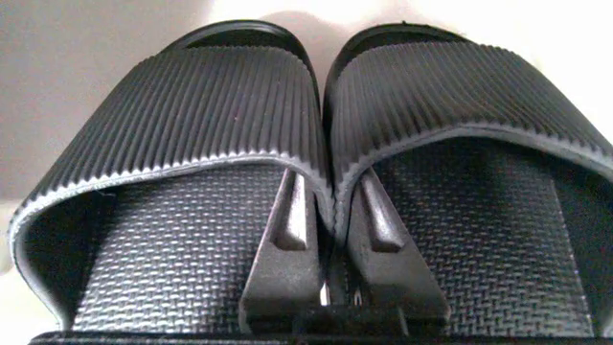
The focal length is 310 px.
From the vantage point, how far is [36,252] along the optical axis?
0.107 meters
